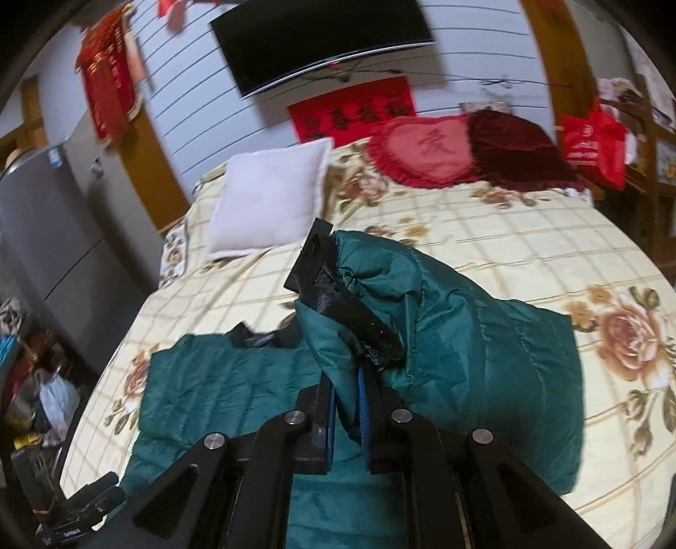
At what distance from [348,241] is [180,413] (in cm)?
32.9

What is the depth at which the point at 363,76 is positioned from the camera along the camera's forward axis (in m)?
0.716

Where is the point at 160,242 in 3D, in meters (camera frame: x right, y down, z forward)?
(-1.106, -0.350, 1.300)

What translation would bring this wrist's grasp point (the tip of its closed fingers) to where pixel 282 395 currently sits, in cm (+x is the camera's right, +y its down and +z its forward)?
(-6.7, 7.3, 15.0)

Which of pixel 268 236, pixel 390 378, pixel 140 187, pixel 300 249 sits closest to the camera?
pixel 390 378

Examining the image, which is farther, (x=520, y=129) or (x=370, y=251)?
(x=520, y=129)

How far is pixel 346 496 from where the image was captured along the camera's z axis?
0.616 feet

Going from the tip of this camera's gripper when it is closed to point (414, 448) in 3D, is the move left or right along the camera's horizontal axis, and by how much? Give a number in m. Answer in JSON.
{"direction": "right", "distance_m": 0.019}

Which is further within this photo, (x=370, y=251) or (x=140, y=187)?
(x=140, y=187)

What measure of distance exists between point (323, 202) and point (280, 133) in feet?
1.519

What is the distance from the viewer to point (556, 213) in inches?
17.21

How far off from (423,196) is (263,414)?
0.760 m

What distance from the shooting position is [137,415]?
37.1cm

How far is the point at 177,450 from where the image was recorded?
0.866 feet

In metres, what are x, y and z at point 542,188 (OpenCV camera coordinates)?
(0.647, -0.357, 0.589)

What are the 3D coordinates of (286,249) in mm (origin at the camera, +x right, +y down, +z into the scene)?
(-143, -132, 673)

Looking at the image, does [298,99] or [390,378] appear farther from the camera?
[298,99]

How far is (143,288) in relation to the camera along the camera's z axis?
1415 millimetres

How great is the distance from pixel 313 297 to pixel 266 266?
0.555 meters

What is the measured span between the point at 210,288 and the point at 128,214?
1208 mm

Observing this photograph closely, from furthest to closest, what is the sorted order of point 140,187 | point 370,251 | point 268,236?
point 140,187 → point 268,236 → point 370,251

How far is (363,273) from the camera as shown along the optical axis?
0.136 meters

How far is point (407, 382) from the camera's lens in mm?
102

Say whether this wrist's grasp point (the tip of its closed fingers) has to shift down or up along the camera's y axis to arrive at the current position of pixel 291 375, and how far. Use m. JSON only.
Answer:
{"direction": "down", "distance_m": 0.053}

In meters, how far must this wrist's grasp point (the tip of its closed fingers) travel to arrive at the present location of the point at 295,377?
0.179

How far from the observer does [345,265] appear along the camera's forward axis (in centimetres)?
14.2

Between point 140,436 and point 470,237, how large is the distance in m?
0.712
